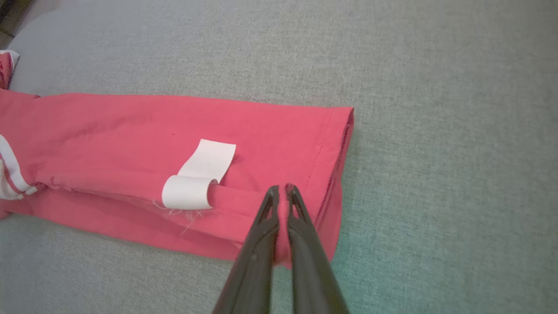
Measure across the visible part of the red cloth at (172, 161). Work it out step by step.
Physical size ≈ 12.9 cm
Endpoints: (166, 248), (177, 96)
Size in the image = sqrt((177 - 166)^2 + (248 - 96)^2) = 152 px
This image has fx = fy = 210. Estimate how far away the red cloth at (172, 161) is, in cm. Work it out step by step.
Distance = focal length * physical size / size in the image = 210 * 12.9 / 152 = 17.8 cm
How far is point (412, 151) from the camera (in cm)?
14.3
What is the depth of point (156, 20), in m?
0.253
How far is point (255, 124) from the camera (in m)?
0.163
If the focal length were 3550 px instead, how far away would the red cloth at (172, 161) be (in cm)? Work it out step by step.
Distance = focal length * physical size / size in the image = 3550 * 12.9 / 152 = 301.3 cm
